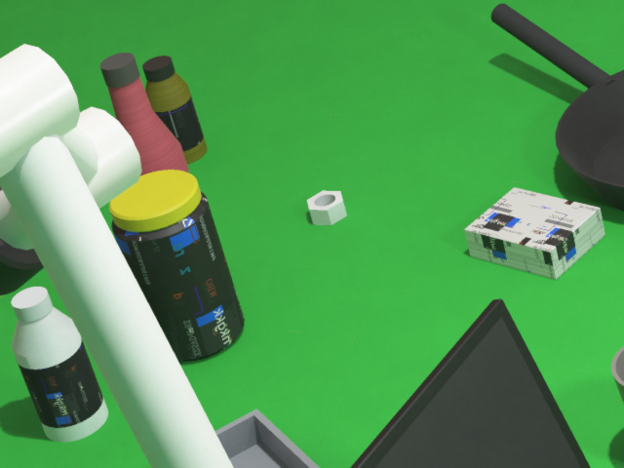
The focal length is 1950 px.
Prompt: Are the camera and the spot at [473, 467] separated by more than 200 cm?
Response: Nope.

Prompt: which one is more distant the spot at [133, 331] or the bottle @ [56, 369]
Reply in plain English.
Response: I'd go with the bottle @ [56, 369].

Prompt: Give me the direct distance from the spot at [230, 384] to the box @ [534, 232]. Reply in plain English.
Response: About 28 cm, straight-line.

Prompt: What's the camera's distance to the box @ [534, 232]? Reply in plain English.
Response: It's about 163 cm away.

